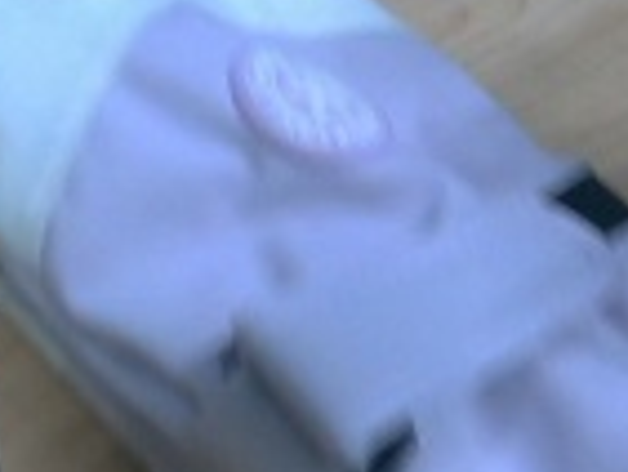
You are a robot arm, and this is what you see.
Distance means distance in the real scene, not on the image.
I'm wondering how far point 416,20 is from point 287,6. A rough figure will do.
about 14 cm
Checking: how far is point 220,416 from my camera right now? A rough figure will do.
about 15 cm
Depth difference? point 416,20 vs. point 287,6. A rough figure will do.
about 14 cm
